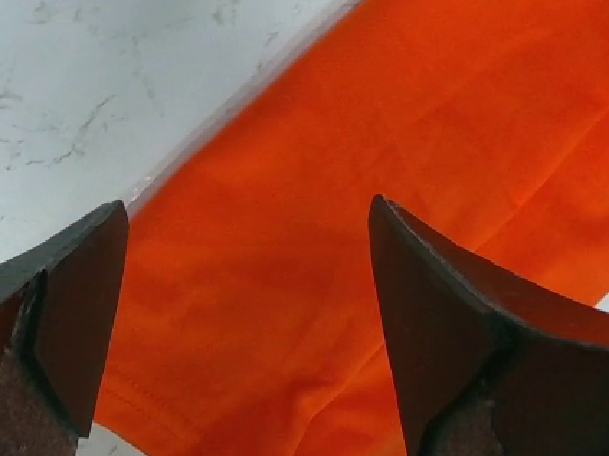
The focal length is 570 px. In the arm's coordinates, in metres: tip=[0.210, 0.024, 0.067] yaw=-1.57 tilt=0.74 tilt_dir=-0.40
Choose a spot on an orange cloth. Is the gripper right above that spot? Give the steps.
Orange cloth: pixel (510, 89)
Where the gripper would land: (193, 166)
Gap right in the picture ≈ 0.138 m
Gap up in the picture ≈ 0.022 m
Picture right, in the arm's axes = (cos(yaw), sin(yaw)) = (cos(-1.57), sin(-1.57)) = (0.001, -1.000)
Picture up, in the arm's axes = (-sin(yaw), cos(yaw)) = (1.000, 0.001)
Move = gap right · picture right + gap up · picture up = 0.138 · (0.001, -1.000) + 0.022 · (1.000, 0.001) = (0.022, -0.138) m
New position = tip + move = (0.210, 0.024) + (0.022, -0.138) = (0.232, -0.114) m
Distance to move = √(0.022² + (-0.138)²) = 0.140 m
Lined up (within 0.02 m)? 0.140 ≥ 0.02, so no
